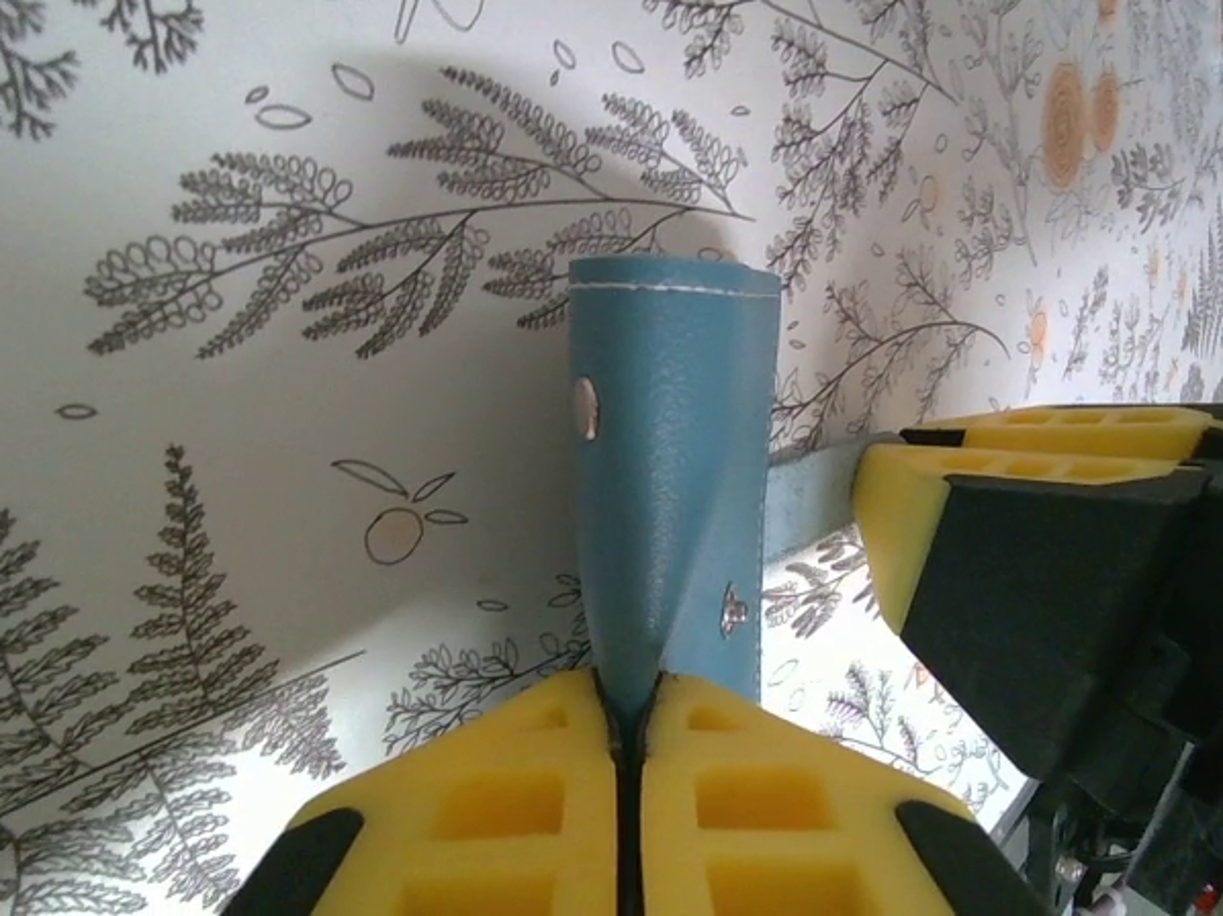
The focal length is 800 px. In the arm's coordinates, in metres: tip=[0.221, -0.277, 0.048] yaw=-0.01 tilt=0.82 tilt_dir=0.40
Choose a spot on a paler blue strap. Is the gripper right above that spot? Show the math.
Paler blue strap: pixel (671, 334)
Where the gripper would land: (459, 633)
Offset right in the image: about -0.001 m
Offset up in the image: about 0.045 m
Image right, in the arm's axes = (cos(yaw), sin(yaw)) = (cos(-0.01), sin(-0.01)) = (1.000, -0.010)
Image up, in the arm's axes = (-sin(yaw), cos(yaw)) = (0.010, 1.000)
Move = offset right * image right + offset up * image up = -0.001 * (1.000, -0.010) + 0.045 * (0.010, 1.000) = (-0.001, 0.045) m
Goal = tip + move = (0.221, -0.277) + (-0.001, 0.045) = (0.220, -0.232) m
Distance to move = sqrt((-0.001)^2 + 0.045^2) = 0.045 m
Lined up (within 0.02 m)? 0.045 >= 0.02, so no
